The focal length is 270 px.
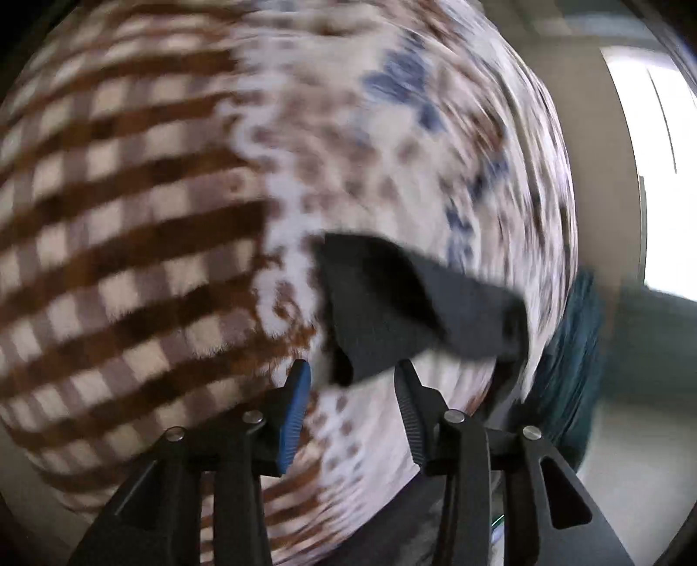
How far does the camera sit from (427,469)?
64 millimetres

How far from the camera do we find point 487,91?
196mm

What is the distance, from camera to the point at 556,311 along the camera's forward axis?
0.660 meters

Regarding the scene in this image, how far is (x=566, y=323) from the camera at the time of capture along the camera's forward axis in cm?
72.0

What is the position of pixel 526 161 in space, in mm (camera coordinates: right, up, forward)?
(275, 205, 308)

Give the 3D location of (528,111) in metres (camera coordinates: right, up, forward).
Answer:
(0.354, 0.361, 0.344)

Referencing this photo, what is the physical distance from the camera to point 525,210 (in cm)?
30.6

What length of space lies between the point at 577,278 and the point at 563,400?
0.586 metres

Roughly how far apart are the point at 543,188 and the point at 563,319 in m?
0.591

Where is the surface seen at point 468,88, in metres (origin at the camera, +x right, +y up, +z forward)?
(0.106, 0.183, 0.167)

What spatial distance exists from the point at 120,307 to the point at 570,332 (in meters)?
1.092

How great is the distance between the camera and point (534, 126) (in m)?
0.372

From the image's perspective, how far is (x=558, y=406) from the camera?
576 millimetres

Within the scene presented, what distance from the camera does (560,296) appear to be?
671 millimetres

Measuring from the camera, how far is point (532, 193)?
1.101 ft

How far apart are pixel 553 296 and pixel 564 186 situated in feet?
1.407

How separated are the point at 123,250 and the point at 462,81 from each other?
0.851 feet
